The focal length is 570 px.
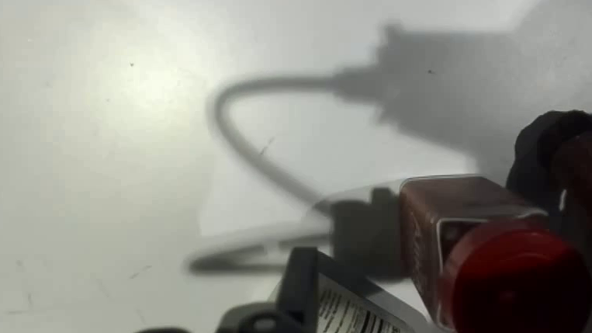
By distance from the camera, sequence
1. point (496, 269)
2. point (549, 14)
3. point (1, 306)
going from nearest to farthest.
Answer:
point (496, 269)
point (549, 14)
point (1, 306)

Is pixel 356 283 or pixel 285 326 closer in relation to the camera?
pixel 285 326

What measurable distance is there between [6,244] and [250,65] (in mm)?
137

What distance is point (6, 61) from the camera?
0.862 feet

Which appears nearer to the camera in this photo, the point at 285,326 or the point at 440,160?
the point at 285,326

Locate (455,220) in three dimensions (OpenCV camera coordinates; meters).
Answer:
(0.054, 0.018, 0.188)

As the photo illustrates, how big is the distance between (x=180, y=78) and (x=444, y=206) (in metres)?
0.130

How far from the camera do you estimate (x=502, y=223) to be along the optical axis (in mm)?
174

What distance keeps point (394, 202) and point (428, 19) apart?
8.6 centimetres

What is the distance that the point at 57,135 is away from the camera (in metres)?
0.266

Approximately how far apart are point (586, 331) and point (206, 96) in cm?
22.1

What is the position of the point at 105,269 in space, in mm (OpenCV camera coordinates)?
(-87, 48, 274)

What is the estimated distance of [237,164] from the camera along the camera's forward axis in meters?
0.266

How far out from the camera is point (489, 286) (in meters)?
0.164

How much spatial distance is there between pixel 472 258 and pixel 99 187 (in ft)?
0.577

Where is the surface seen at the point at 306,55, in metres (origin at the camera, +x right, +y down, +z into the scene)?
(0.005, -0.050, 0.258)

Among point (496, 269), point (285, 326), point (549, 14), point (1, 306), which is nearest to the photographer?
point (285, 326)

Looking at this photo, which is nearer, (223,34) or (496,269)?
(496,269)

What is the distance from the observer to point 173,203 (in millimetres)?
269

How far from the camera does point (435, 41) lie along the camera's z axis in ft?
0.836

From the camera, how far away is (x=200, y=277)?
27.4cm

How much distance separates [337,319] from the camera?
0.758ft

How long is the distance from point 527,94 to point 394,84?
6.3 centimetres
